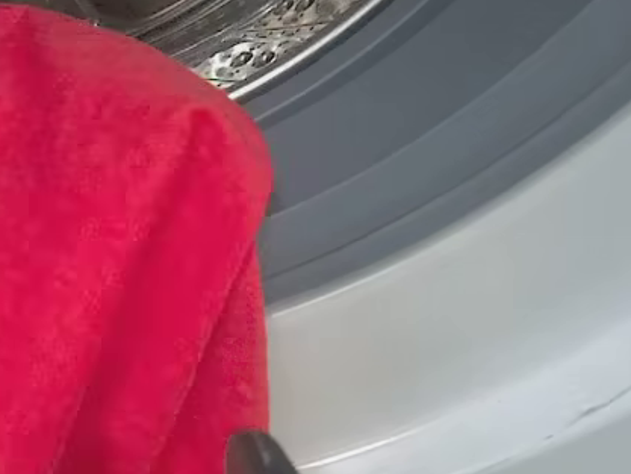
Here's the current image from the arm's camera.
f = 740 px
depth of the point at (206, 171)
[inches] 6.2
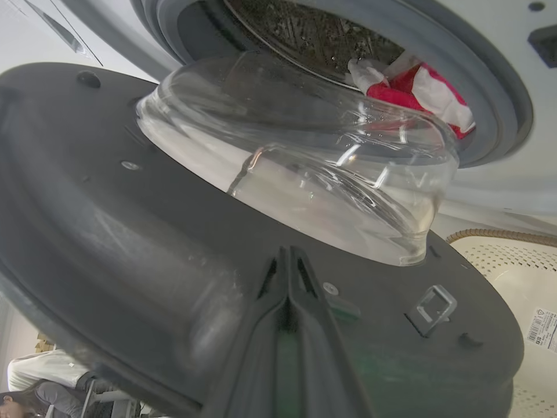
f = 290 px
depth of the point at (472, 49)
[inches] 5.3
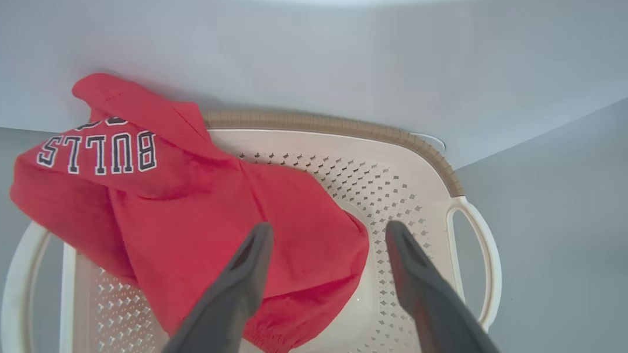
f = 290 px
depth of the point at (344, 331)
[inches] 12.7
